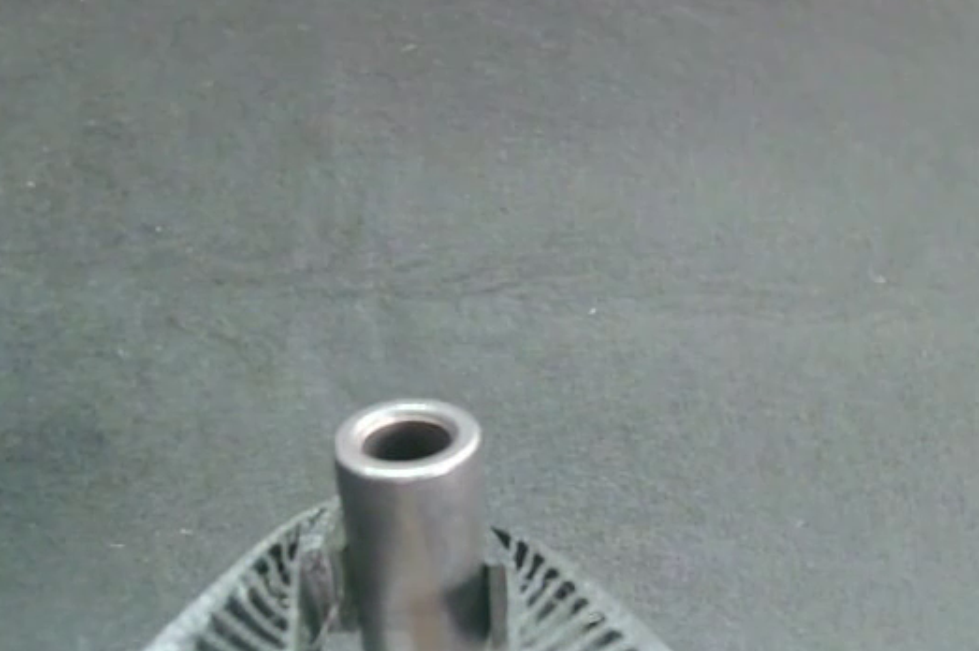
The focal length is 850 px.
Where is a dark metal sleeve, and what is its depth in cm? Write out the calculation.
Location: (409, 517)
Endpoints: (345, 547), (487, 535)
Size in the image = sqrt((487 - 345)^2 + (547 - 535)^2) = 143 px
Real size ≈ 2.0 cm
Distance = focal length * real size / size in the image = 850 * 2.0 / 143 = 11.9 cm
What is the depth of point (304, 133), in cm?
25.8
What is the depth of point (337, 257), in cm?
24.8
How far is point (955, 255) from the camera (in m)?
0.364
